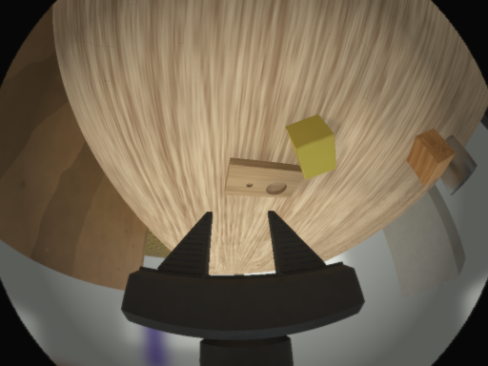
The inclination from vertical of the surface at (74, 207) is 0°.
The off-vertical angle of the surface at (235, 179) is 90°.
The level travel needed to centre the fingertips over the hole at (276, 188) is 4.8 cm.
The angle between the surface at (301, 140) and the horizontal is 89°.
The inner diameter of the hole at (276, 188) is 2.2 cm.
